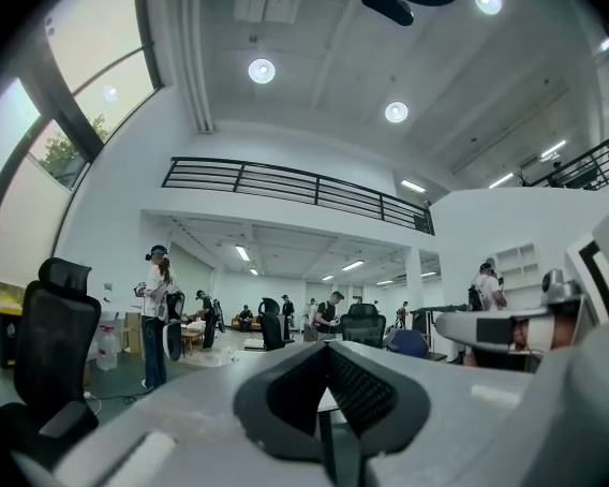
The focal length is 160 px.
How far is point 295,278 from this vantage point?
6094mm

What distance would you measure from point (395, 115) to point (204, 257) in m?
6.31

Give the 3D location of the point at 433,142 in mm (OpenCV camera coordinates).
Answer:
(3785, -3186, 3618)

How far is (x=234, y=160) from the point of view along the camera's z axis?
294.7 centimetres

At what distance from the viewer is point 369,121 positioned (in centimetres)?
363.8

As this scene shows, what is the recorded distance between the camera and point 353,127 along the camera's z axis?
12.200ft

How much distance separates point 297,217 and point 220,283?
4.50 m

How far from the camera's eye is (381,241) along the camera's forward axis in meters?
2.85

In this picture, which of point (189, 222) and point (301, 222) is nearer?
point (301, 222)

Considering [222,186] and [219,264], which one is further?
[219,264]

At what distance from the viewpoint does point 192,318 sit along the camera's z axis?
12.814ft

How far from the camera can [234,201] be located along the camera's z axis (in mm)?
2521

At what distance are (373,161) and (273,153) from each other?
8.441ft

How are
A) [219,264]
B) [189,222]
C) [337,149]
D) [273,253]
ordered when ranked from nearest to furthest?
1. [189,222]
2. [337,149]
3. [273,253]
4. [219,264]

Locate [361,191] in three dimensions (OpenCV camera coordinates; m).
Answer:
(1.242, -1.165, 3.363)

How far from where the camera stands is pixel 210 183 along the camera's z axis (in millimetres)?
2767

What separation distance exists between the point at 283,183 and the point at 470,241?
3945 mm

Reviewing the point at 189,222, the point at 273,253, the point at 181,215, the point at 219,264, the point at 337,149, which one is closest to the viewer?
the point at 181,215

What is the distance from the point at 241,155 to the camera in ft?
10.42

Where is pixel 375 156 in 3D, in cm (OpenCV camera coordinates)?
(180.8, -232.7, 375.1)

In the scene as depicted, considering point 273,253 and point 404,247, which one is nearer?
point 404,247

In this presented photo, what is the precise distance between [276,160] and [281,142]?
25.19 inches

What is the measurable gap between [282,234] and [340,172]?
1907 millimetres
